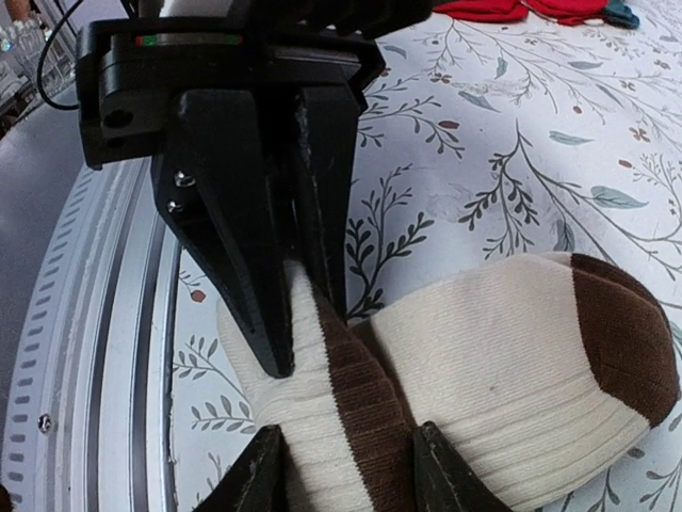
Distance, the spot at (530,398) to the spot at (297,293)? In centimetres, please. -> 7.2 centimetres.
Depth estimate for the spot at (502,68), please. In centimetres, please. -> 21.1 centimetres.
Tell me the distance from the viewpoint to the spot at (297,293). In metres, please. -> 0.096 metres.
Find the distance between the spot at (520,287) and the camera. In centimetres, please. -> 9.9 centimetres.
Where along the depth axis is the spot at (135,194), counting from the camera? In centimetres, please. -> 21.4 centimetres.
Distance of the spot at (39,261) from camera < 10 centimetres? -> No.
